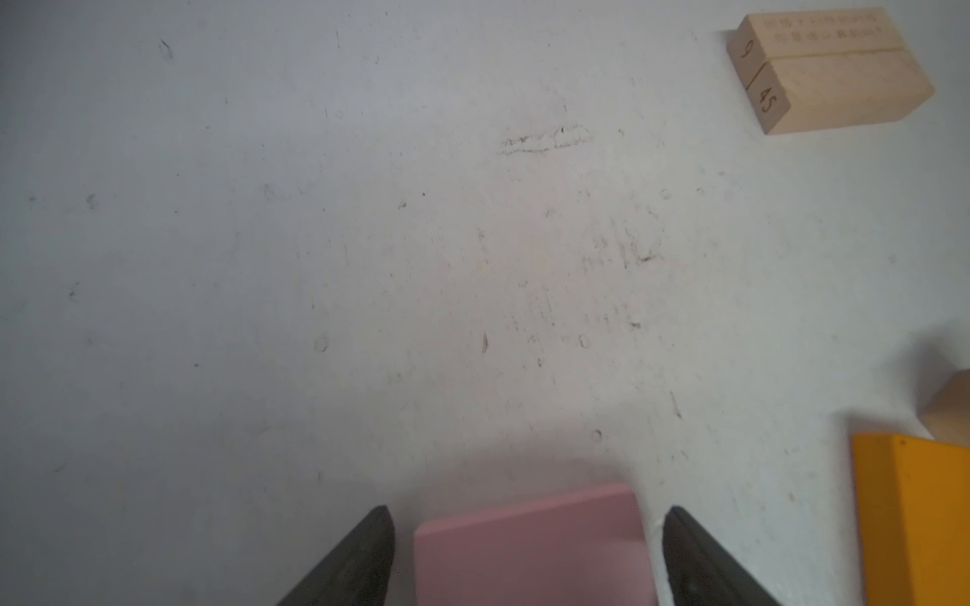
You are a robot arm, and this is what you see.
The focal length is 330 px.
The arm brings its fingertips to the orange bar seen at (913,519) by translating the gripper 11.3 centimeters right, 0.0 centimeters up and 0.1 centimeters forward.
